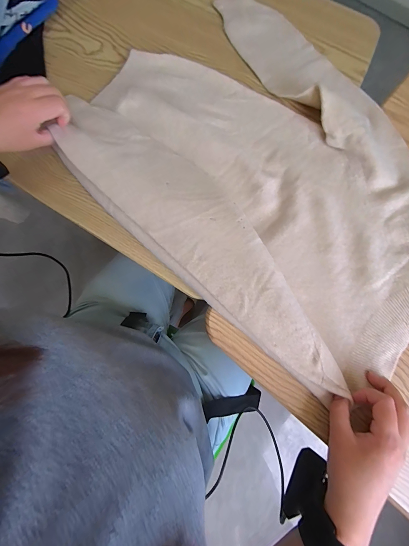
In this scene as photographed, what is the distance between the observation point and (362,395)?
0.28 m

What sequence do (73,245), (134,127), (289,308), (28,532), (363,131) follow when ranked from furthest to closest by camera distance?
(73,245) > (134,127) > (363,131) > (289,308) > (28,532)

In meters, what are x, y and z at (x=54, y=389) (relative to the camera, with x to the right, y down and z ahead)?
(-0.108, 0.085, 0.205)

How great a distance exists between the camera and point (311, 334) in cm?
29.7

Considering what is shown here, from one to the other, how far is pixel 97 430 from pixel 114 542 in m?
0.06

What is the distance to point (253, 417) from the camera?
0.98 meters

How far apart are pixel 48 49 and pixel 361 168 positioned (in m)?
0.55

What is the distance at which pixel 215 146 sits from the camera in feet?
1.26

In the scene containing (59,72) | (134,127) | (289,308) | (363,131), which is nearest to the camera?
(289,308)

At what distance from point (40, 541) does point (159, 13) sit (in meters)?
0.70

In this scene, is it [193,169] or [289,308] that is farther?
[193,169]

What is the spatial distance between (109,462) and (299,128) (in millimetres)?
459

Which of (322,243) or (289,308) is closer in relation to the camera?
(289,308)

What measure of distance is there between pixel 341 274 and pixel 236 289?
0.470 feet

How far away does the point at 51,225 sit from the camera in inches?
43.49

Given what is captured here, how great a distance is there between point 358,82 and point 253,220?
0.32 meters

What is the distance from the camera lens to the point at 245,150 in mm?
382

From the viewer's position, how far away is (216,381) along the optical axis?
504 millimetres

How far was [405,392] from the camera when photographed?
0.30 m

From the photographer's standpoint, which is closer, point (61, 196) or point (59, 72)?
point (61, 196)

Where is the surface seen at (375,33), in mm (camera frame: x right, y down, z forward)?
(307, -428, 422)

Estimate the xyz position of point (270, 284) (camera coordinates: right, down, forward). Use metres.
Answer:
(0.081, 0.013, 0.310)

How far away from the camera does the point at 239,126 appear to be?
1.290ft
